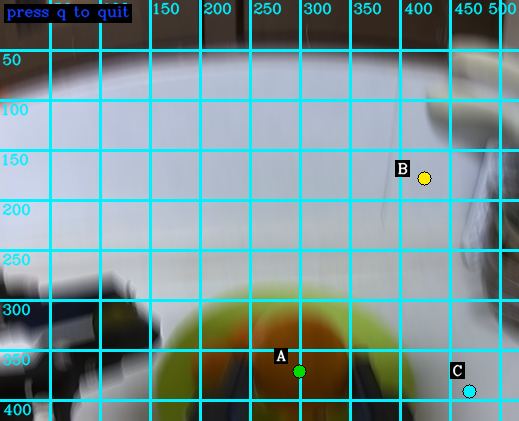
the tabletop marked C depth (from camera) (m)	0.254
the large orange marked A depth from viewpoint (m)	0.095
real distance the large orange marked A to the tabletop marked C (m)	0.265
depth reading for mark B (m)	0.409
